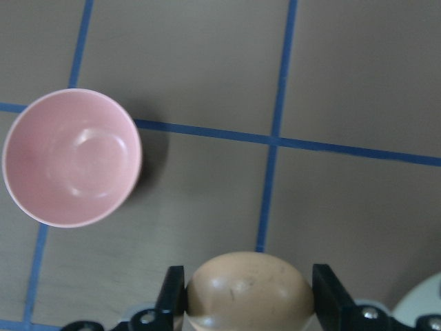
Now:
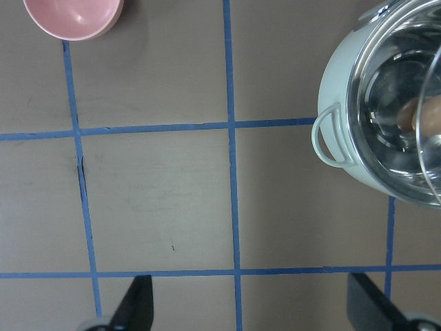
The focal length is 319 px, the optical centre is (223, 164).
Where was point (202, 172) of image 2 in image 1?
out of view
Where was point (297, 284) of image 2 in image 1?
out of view
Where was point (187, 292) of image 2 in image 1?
out of view
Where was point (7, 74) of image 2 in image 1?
out of view
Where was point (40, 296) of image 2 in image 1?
out of view
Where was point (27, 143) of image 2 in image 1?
out of view
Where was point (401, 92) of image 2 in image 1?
out of view
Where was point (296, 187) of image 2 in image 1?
out of view
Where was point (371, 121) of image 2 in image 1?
out of view
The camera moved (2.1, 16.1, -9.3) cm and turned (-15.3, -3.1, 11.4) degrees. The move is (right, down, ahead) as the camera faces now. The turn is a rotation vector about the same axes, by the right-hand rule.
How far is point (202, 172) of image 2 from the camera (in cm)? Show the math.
Same point in image 1: out of view, so can't triangulate
Depth by eye ≈ 49.9 cm
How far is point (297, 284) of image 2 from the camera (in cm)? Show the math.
Same point in image 1: out of view, so can't triangulate
Depth by eye ≈ 52.2 cm
